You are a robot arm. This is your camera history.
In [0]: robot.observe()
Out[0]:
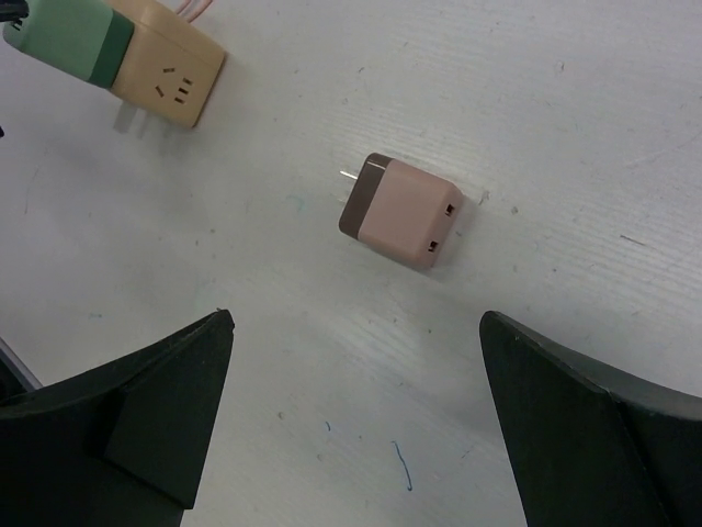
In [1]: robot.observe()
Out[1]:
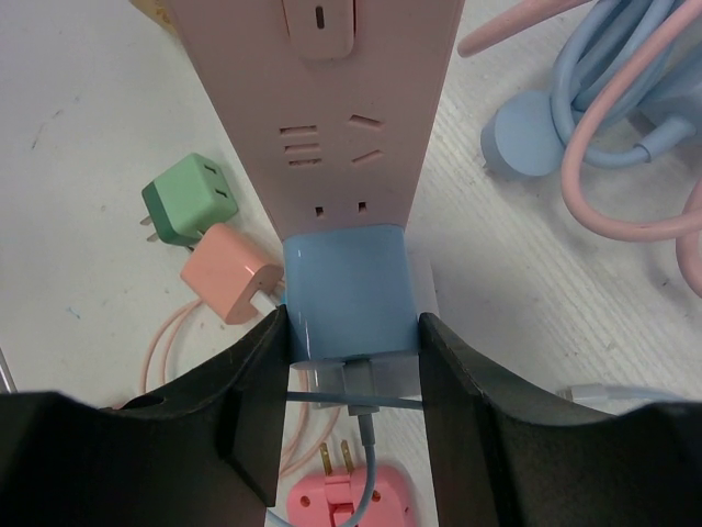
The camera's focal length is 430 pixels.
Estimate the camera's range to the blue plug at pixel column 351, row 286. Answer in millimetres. The camera is separated from the blue plug at pixel column 351, row 286 by 134 mm.
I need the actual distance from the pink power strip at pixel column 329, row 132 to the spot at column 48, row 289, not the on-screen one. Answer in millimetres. The actual distance between the pink power strip at pixel column 329, row 132 and the spot at column 48, row 289 is close to 332 mm.
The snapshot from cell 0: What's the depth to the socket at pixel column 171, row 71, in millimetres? In camera coordinates, the socket at pixel column 171, row 71 has a depth of 258 mm.
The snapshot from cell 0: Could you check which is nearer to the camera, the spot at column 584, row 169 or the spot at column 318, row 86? Between the spot at column 584, row 169 and the spot at column 318, row 86, the one that comes first in depth is the spot at column 584, row 169.
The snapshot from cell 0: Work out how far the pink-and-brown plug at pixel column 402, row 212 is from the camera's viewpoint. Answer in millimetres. The estimated depth of the pink-and-brown plug at pixel column 402, row 212 from the camera is 190 mm.
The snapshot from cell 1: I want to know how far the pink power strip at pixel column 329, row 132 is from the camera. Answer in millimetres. The estimated depth of the pink power strip at pixel column 329, row 132 from the camera is 90 mm.
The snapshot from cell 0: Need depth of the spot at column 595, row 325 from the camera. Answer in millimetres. The spot at column 595, row 325 appears at a camera distance of 176 mm.
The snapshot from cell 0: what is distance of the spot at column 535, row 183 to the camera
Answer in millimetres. The depth at the spot at column 535, row 183 is 191 mm.
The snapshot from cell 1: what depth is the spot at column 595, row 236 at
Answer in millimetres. Along the camera's viewing axis, the spot at column 595, row 236 is 200 mm out.
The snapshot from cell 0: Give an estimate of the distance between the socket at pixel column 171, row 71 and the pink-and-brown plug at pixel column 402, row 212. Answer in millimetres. Straight-line distance, the socket at pixel column 171, row 71 to the pink-and-brown plug at pixel column 402, row 212: 176 mm.
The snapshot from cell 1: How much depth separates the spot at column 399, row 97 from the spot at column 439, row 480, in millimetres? How much farther the spot at column 439, row 480 is than the spot at column 399, row 97 from the camera: 28 mm.
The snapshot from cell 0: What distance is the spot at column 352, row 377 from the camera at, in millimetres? The photo places the spot at column 352, row 377 at a depth of 224 mm.
